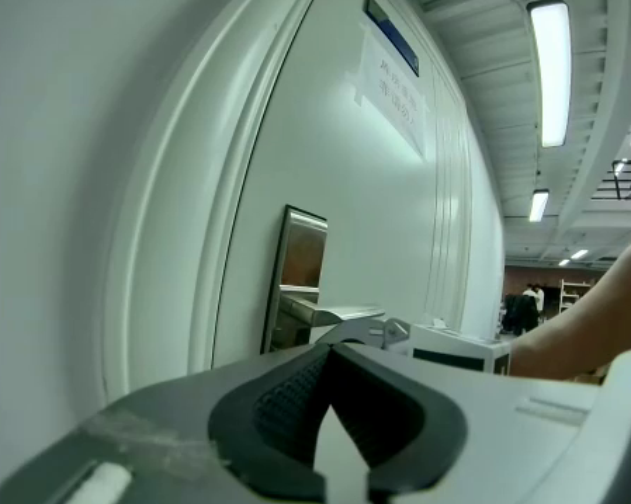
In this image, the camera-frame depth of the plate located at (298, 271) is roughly 27.4 cm.
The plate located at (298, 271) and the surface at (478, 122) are 202.3 cm apart.
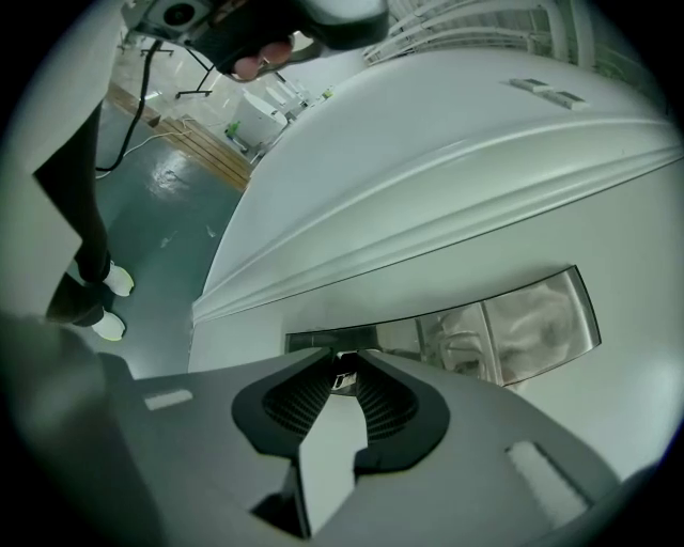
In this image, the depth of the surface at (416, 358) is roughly 10.9 cm.
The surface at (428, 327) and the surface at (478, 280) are 6.0 cm apart.
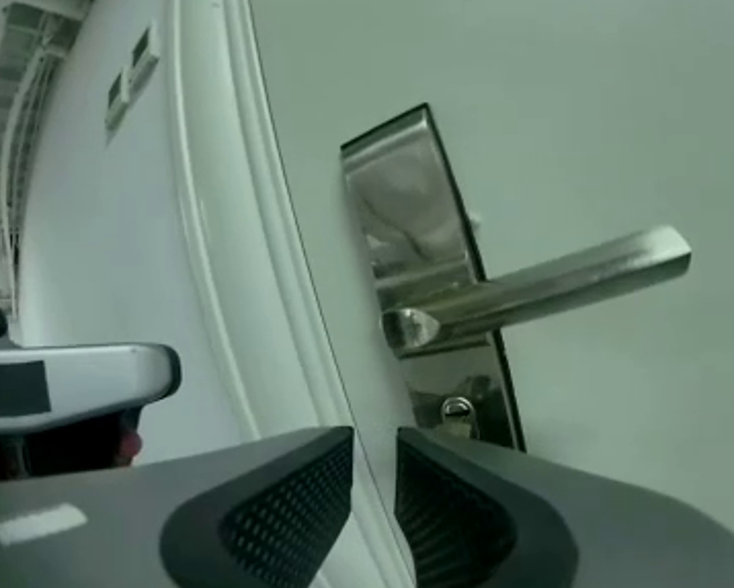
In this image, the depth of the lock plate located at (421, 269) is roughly 18.6 cm.
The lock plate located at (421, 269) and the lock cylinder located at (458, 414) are 9.7 cm apart.
